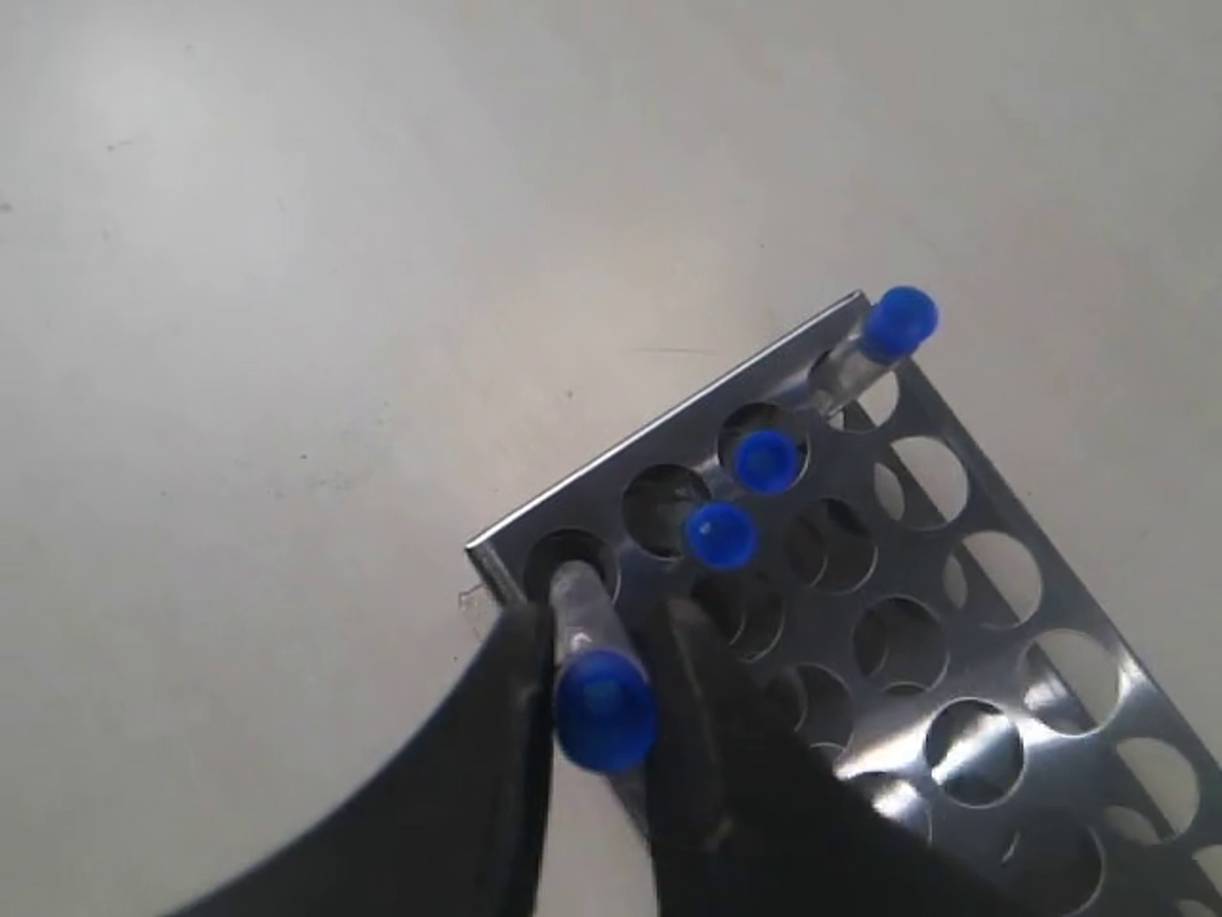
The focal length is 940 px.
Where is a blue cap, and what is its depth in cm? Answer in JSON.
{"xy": [902, 323], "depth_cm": 18.0}
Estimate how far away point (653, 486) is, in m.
0.206
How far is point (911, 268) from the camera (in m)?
0.308
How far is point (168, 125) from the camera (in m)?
0.303
